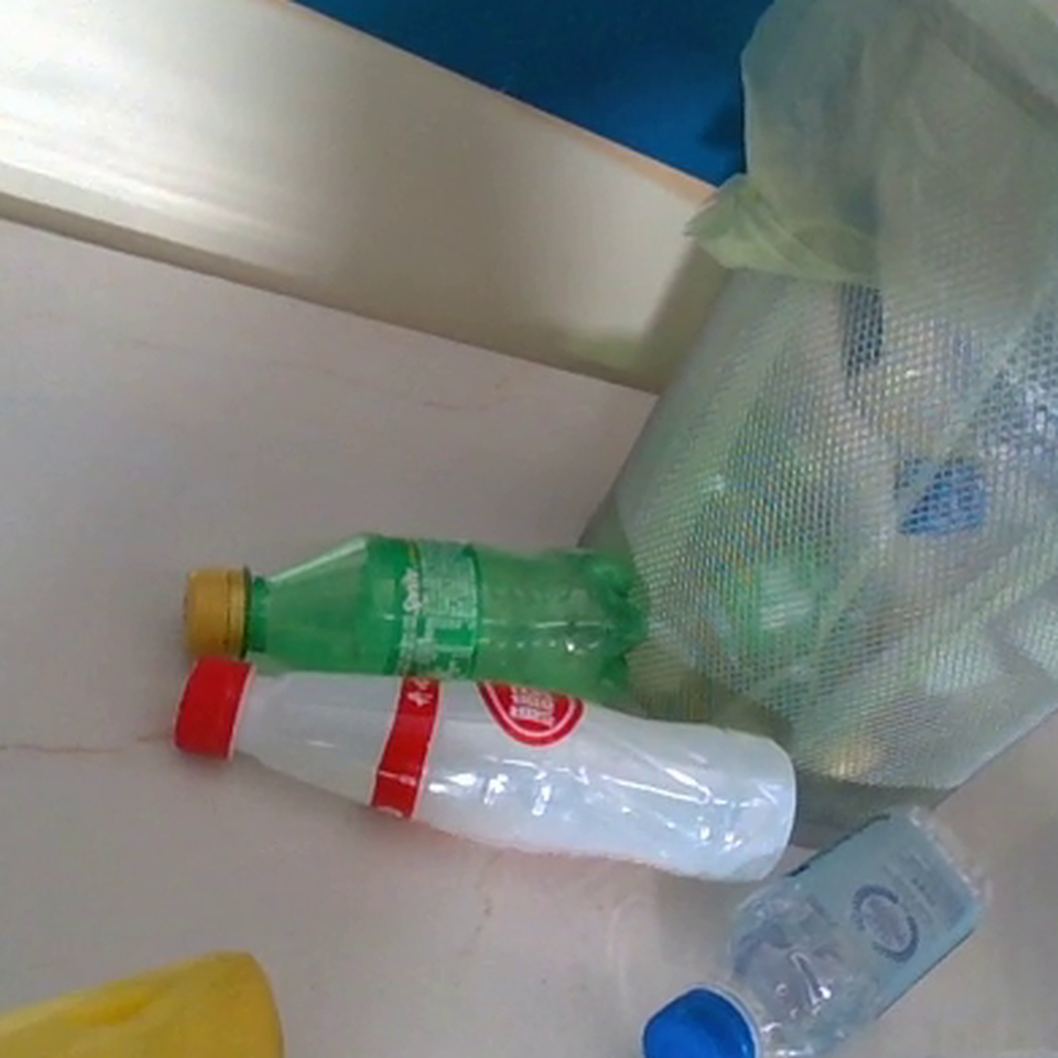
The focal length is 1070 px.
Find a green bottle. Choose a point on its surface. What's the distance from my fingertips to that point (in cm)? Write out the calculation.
Where the fingertips would meet: at (706, 1006), depth ≈ 9.4 cm
Green bottle: at (437, 610), depth ≈ 36.1 cm
Forward = object depth - fingertip depth = 36.1 - 9.4 = 26.7 cm
Right of the fingertips ≈ -8.7 cm
Down from the fingertips ≈ -3.5 cm
Distance = sqrt(forward^2 + right^2 + down^2) = sqrt(26.7^2 + (-8.7)^2 + (-3.5)^2) = 28.3 cm
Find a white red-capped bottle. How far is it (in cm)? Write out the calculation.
Pixel: (515, 767)
Edge pixels: (177, 716), (795, 809)
Size in pixels = sqrt((795 - 177)^2 + (809 - 716)^2) = 625 px
Actual size ≈ 20.2 cm
Depth = focal length * actual size / size in pixels = 1070 * 20.2 / 625 = 34.6 cm
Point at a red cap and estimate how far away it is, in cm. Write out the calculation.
Pixel: (209, 707)
Edge pixels: (198, 752), (224, 658)
Size in pixels = sqrt((224 - 198)^2 + (752 - 658)^2) = 98 px
Actual size ≈ 2.9 cm
Depth = focal length * actual size / size in pixels = 1070 * 2.9 / 98 = 31.7 cm
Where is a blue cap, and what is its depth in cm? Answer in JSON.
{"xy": [702, 1051], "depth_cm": 30.6}
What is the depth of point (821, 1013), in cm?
33.0
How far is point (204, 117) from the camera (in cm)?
50.1
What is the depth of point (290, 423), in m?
0.475
